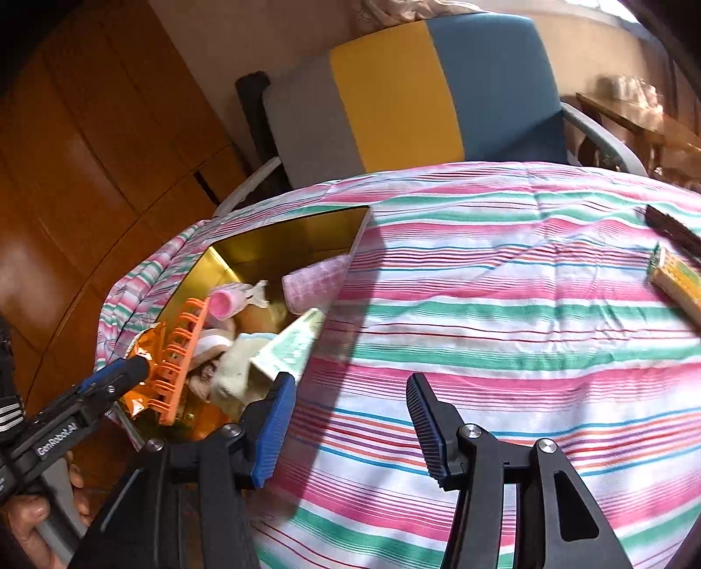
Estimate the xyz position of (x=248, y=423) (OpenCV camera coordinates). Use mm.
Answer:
(-35, 40, 82)

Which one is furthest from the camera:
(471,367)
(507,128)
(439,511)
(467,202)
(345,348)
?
(507,128)

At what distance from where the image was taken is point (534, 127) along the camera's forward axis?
54.2 centimetres

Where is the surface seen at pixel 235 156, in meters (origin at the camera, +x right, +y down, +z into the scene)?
(-0.688, -0.911, 1.332)

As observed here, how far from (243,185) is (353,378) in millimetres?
979

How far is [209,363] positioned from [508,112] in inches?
37.59

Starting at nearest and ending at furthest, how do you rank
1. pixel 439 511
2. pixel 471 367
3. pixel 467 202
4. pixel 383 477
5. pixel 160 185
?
pixel 439 511 → pixel 383 477 → pixel 471 367 → pixel 467 202 → pixel 160 185

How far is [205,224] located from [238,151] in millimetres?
965

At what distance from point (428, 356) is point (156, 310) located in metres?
0.505

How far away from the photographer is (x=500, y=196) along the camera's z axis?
26.9 centimetres

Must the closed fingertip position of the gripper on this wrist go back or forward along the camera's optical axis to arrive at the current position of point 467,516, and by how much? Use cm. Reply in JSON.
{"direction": "back", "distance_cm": 8.3}

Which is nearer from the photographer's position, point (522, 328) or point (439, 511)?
point (439, 511)

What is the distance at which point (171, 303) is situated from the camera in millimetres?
312

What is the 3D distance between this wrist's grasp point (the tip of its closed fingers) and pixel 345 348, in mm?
66

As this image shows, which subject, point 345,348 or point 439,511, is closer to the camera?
point 439,511

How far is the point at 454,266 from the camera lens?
0.231 m

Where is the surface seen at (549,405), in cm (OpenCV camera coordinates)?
(12.4, 6.1, 12.6)

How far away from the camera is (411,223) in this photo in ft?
0.956

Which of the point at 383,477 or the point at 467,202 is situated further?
the point at 467,202

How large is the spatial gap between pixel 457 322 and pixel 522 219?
155mm

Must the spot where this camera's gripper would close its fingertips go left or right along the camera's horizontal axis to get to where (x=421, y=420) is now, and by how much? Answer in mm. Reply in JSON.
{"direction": "right", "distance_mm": 26}

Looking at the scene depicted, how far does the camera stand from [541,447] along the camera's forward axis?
6.4 centimetres

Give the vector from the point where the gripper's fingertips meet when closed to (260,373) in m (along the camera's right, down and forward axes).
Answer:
(-0.052, 0.001, 0.017)

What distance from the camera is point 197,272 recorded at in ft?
1.145

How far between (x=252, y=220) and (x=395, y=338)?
42.4cm

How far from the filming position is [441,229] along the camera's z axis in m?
0.270

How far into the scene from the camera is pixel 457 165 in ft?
1.136
